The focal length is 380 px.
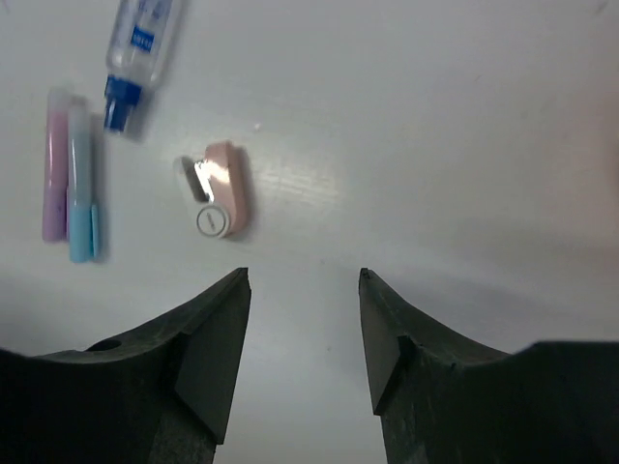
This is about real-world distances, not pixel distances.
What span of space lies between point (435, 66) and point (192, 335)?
0.239 m

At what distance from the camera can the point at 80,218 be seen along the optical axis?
282 millimetres

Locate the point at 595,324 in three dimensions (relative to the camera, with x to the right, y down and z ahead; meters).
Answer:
(0.178, 0.061, 0.241)

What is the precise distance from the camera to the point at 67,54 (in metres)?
0.297

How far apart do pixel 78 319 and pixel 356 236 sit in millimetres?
233

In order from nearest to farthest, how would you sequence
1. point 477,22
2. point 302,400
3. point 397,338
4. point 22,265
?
point 397,338 < point 477,22 < point 302,400 < point 22,265

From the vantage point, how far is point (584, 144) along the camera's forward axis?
0.239 metres

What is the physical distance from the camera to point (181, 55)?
281mm

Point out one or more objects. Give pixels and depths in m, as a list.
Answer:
- pink stapler (221, 191): 0.257 m

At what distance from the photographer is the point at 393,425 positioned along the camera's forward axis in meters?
0.080

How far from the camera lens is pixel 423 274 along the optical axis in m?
0.257

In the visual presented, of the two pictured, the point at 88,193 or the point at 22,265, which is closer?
the point at 88,193

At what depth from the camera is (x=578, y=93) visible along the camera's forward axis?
0.782 feet

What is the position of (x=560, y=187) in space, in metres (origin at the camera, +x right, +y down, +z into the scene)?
(0.156, -0.027, 0.242)

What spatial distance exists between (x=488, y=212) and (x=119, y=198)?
0.889ft

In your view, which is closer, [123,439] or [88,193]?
[123,439]

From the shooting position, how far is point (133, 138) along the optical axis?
0.950 feet

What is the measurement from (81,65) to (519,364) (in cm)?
36.0
